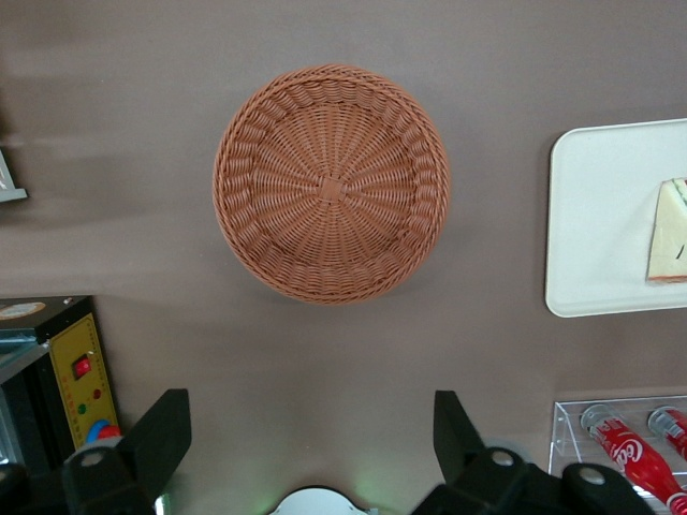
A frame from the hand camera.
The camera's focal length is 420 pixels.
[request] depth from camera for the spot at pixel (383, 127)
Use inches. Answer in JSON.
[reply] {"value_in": 20.9}
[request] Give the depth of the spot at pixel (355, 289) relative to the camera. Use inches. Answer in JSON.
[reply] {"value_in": 22.2}
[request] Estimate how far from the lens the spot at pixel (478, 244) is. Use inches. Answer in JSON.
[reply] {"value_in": 23.2}
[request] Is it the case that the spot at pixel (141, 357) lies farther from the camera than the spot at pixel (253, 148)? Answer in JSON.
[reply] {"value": true}
